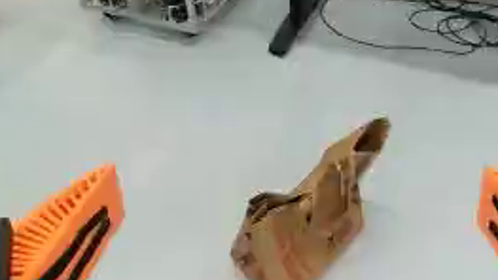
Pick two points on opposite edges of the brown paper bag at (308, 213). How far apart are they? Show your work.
Actual size ≈ 41.7 cm
Opposite edges: (246, 276), (387, 136)
Size in pixels = √((387 - 246)² + (276 - 136)²) = 199 px
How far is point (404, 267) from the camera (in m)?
1.03
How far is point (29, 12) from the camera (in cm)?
181.7
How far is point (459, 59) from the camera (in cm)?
156.3
